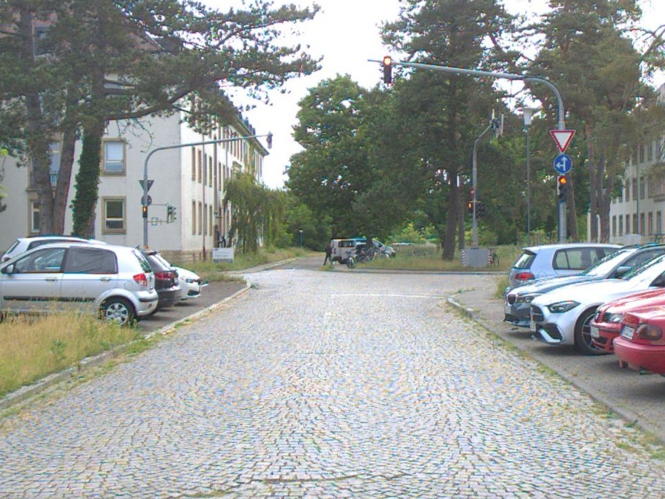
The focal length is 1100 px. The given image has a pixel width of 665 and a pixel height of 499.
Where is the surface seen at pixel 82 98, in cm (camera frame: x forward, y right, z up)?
(3670, -824, 477)

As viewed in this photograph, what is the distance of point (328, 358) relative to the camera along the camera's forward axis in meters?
14.7

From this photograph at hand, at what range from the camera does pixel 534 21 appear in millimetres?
60409

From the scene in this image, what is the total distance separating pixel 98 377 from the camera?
44.6ft

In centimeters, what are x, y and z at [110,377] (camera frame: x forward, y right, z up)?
(1349, -269, -148)

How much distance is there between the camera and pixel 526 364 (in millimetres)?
14447

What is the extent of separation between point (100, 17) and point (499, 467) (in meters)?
33.0

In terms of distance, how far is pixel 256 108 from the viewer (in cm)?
3760

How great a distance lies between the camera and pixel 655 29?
39114 mm

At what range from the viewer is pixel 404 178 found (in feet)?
202

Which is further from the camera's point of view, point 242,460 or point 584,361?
point 584,361

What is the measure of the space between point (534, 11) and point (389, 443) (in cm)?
5503

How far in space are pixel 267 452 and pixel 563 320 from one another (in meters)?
8.13

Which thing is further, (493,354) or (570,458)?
(493,354)

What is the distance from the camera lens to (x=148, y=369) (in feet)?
46.0

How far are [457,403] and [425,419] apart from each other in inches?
42.1

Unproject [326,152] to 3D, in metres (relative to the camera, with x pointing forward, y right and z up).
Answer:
(75.95, -0.45, 6.39)

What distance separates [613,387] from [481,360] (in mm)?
3029

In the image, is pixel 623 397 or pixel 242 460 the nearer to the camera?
pixel 242 460

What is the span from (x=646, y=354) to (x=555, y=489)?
4473 mm

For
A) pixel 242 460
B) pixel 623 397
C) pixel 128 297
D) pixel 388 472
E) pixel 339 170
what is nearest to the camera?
pixel 388 472

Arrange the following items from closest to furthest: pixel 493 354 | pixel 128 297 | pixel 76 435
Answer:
pixel 76 435, pixel 493 354, pixel 128 297

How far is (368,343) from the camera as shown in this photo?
1679 centimetres
